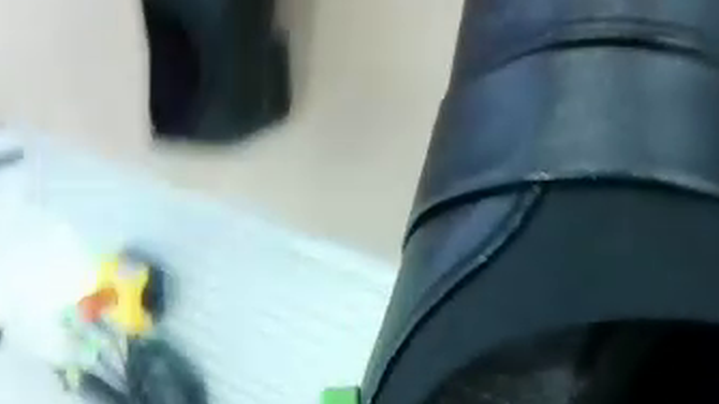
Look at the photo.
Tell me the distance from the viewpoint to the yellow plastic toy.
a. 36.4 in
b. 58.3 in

a

